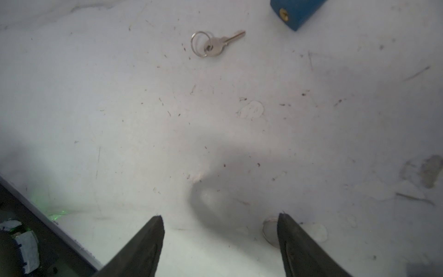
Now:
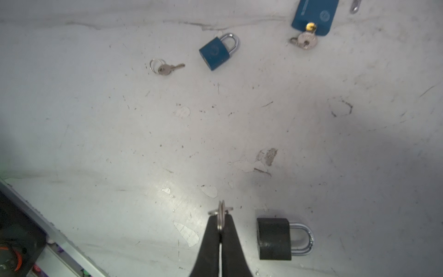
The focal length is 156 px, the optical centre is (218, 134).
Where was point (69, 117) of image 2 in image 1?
[99, 137]
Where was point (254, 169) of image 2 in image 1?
[396, 195]
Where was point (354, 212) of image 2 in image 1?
out of view
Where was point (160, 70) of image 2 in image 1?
[207, 49]
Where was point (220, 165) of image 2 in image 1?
[328, 190]
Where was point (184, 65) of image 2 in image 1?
[244, 32]
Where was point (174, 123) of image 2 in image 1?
[240, 130]
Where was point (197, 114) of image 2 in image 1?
[277, 110]
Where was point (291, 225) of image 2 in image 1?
out of view
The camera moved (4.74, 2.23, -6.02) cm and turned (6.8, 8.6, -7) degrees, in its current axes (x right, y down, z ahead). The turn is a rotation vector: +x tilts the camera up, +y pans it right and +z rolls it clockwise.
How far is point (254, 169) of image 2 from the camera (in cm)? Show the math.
Same point in image 1: (396, 195)
Lens distortion: small
Corrected for the turn = (396, 195) rotated by (-6.8, -8.6, 7) degrees = (349, 226)
Disparity in x = 349 - 254 = 95 px
Pixels from centre = 349 - 218 = 131 px
Depth = (focal length * move right - pixels from centre * move ahead) / disparity = (156 * 4.74 - 131 * (-6.02)) / 95 = (739.44 - (-788.62)) / 95 = 1528.06 / 95 = 16.1 cm
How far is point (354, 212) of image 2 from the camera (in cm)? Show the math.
Same point in image 1: out of view, so can't triangulate
Depth by eye ≈ 14.8 cm
